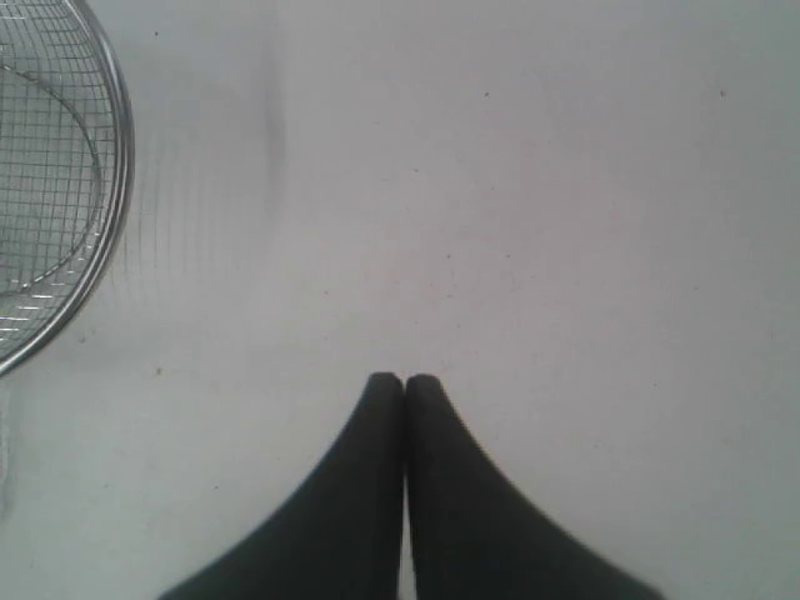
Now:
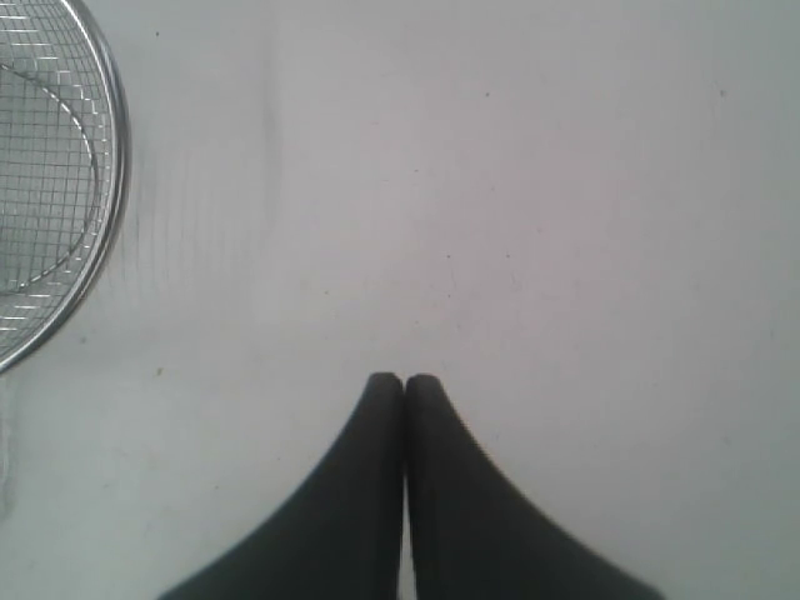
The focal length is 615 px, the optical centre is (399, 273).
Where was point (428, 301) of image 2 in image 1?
[429, 302]
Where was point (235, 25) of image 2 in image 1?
[237, 27]
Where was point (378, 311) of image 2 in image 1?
[379, 312]
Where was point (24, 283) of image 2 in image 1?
[26, 283]
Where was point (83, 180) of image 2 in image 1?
[85, 181]
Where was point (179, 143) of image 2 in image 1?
[181, 144]
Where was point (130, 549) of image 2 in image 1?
[131, 549]
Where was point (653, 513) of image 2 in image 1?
[653, 513]
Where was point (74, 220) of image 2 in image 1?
[76, 221]
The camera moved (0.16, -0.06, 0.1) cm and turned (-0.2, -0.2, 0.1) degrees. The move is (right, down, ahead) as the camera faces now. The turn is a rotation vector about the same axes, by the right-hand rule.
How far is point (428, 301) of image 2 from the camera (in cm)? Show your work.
Same point in image 1: (429, 302)
Lens distortion: small
With the camera's turn undone = (429, 302) rotated by (0.2, 0.2, -0.1) degrees = (431, 300)
Disparity in x = 431 − 428 = 3 px, too small to triangulate
Estimated depth ≈ 29.0 cm
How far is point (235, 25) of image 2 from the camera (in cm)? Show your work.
Same point in image 1: (237, 27)
Lens distortion: small
With the camera's turn undone = (237, 27) rotated by (0.2, 0.2, -0.1) degrees = (239, 25)
Disparity in x = 239 − 235 = 4 px, too small to triangulate
Estimated depth ≈ 30.4 cm
